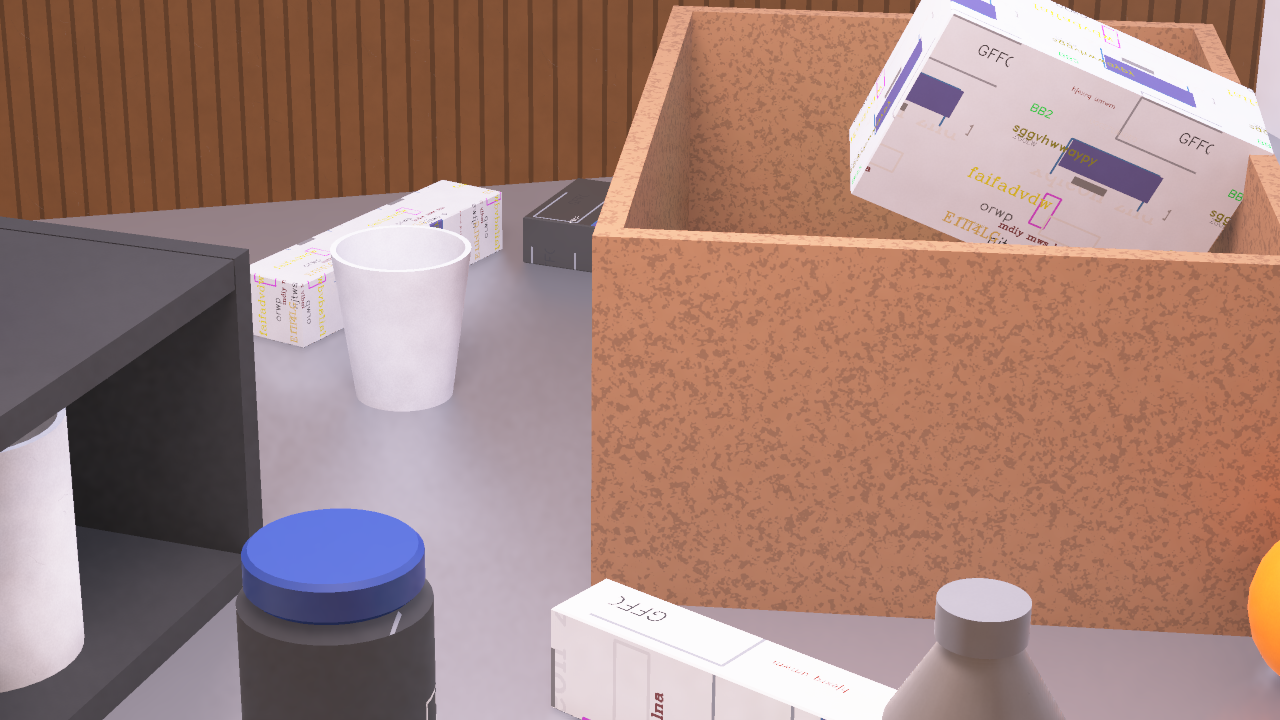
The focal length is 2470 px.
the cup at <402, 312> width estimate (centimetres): 6.1
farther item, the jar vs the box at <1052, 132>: box
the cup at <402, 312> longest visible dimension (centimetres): 10.1
